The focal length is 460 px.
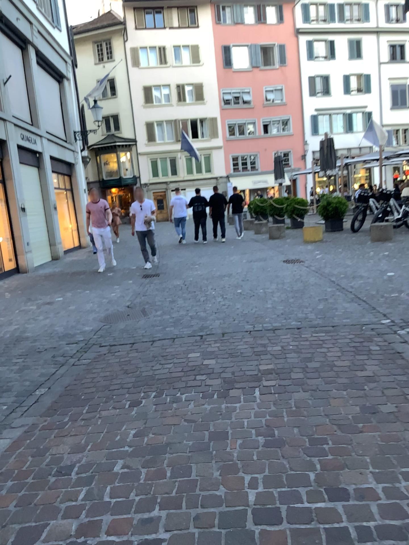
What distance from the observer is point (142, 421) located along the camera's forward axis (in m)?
2.69

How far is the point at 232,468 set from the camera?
210cm

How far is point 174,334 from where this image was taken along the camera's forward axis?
446cm

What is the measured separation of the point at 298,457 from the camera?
2131 mm

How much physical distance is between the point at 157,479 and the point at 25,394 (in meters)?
1.72

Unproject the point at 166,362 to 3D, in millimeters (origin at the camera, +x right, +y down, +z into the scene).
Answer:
(-304, 777, 3713)

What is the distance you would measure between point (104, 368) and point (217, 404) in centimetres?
131

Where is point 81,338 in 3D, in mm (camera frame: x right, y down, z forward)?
(-1266, 744, 4711)

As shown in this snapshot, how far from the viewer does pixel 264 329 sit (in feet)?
14.0

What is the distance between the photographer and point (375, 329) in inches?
156

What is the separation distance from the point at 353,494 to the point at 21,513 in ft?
4.67

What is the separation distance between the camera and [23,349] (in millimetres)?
4535

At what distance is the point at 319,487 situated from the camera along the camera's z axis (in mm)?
1902

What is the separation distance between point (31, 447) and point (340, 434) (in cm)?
170

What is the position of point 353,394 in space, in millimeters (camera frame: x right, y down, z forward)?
(904, 767, 2748)

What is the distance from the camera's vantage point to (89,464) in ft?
7.57

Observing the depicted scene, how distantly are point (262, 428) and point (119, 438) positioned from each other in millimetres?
788
